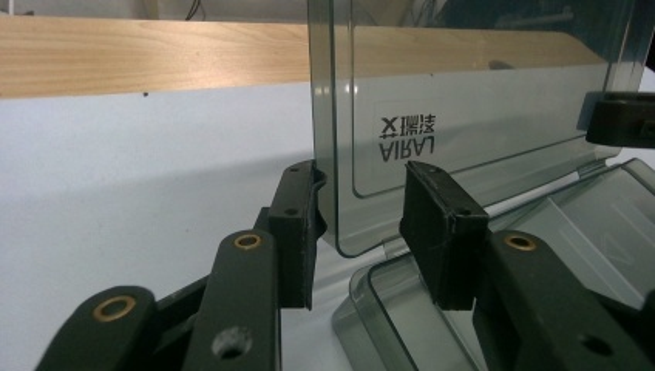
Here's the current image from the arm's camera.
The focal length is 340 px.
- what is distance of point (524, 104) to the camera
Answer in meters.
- 0.156 meters
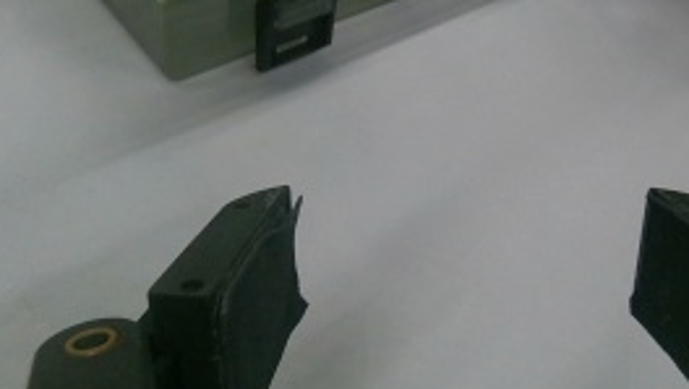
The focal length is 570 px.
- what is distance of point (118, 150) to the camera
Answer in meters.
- 0.160 meters
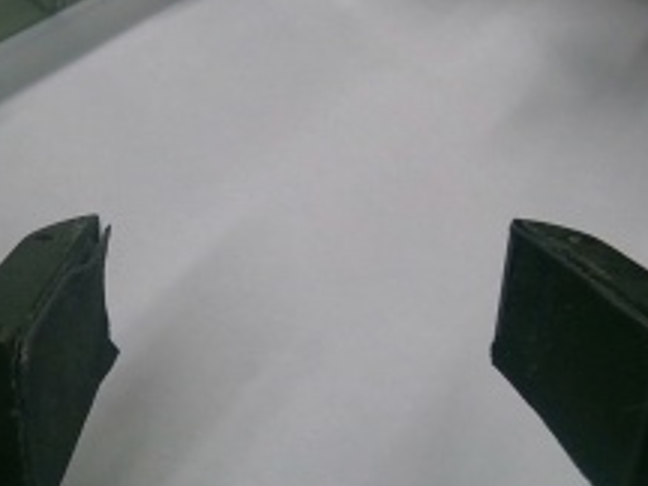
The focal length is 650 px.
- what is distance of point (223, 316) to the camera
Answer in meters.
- 0.152 meters
